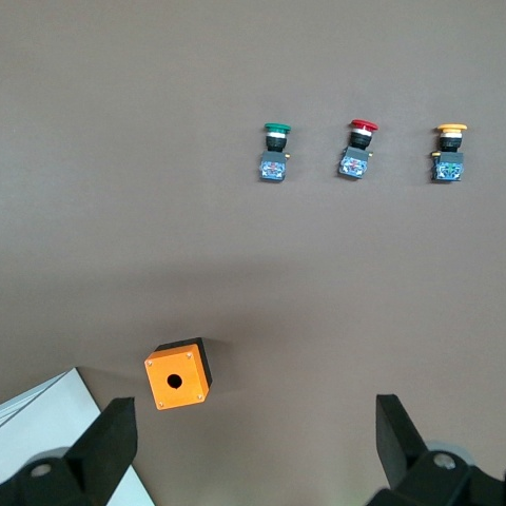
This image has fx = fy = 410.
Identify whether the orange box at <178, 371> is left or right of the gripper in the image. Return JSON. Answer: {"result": "left"}
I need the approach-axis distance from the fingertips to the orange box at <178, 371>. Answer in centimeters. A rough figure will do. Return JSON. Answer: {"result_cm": 40}
